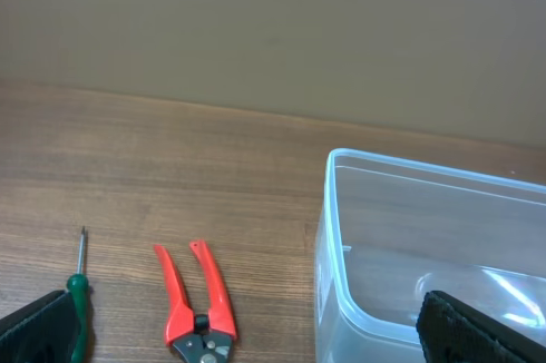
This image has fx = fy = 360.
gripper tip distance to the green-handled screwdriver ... 0.23 metres
